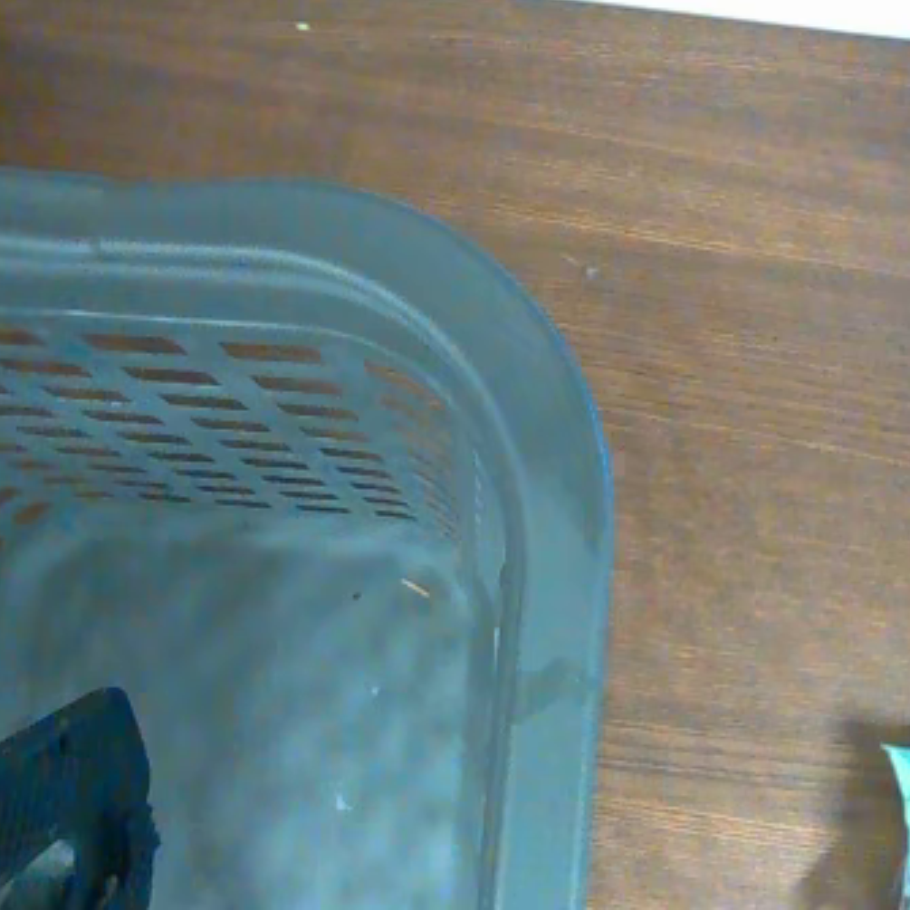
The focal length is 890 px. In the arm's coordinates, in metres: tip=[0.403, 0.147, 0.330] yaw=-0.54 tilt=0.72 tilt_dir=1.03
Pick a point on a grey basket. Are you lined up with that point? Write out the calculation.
Grey basket: pixel (77, 378)
Where the gripper would land if it went straight down: (580, 708)
Error right in the picture ≈ -0.144 m
Error up in the picture ≈ 0.084 m
Picture right, in the arm's axes = (cos(yaw), sin(yaw)) = (cos(-0.54), sin(-0.54)) = (0.858, -0.514)
Picture up, in the arm's axes = (-sin(yaw), cos(yaw)) = (0.514, 0.858)
Move = error right × picture right + error up × picture up = -0.144 × (0.858, -0.514) + 0.084 × (0.514, 0.858) = (-0.080, 0.146) m
New position = tip + move = (0.403, 0.147) + (-0.080, 0.146) = (0.323, 0.293) m
Length of the move = √((-0.080)² + 0.146²) = 0.166 m
Lined up (within 0.02 m)? 0.166 ≥ 0.02, so no
